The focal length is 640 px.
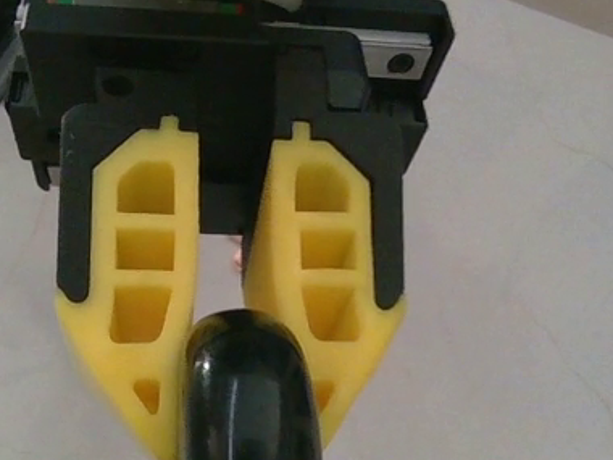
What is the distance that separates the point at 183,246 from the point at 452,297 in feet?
1.03

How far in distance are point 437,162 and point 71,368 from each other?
11.65 inches

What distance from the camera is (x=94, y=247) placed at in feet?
0.36

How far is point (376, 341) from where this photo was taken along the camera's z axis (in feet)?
0.38

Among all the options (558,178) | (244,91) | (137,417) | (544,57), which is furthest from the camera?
(544,57)

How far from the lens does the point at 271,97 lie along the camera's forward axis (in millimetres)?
134

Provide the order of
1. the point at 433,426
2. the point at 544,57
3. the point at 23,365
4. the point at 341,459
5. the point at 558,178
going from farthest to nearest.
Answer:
the point at 544,57 > the point at 558,178 > the point at 433,426 > the point at 341,459 > the point at 23,365

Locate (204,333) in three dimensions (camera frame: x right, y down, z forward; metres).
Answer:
(-0.016, 0.017, 0.100)

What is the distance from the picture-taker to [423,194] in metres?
0.45

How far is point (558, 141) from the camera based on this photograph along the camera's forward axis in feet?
1.75

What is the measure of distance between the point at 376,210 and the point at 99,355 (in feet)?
0.19

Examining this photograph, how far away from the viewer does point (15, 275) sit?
32.0 centimetres

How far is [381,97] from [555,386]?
11.42 inches

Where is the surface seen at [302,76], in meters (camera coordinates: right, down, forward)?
(-0.001, -0.030, 0.129)

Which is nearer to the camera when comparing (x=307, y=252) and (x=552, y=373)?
(x=307, y=252)

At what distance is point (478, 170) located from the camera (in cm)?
48.2

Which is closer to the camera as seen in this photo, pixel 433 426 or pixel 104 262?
pixel 104 262

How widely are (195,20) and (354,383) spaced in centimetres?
7.9

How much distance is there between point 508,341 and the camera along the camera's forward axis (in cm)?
39.6

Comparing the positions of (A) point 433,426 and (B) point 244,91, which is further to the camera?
(A) point 433,426

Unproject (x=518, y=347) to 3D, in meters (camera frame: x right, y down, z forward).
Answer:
(0.128, 0.072, 0.396)

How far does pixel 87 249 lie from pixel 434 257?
331mm

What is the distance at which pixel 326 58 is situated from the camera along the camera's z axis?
132 mm
